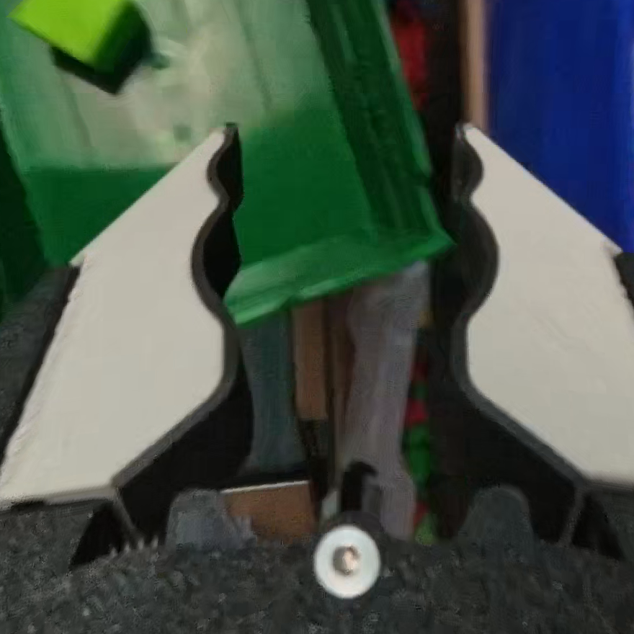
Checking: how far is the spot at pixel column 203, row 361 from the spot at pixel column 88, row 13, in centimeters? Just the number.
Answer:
26.4
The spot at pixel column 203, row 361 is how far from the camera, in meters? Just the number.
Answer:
0.079
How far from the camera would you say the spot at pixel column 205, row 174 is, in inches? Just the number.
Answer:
4.4
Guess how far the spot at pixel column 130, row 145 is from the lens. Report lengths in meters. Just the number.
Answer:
0.322
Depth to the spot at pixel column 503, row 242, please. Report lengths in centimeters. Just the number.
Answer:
9.5
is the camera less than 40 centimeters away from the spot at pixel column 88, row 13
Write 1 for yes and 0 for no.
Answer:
1
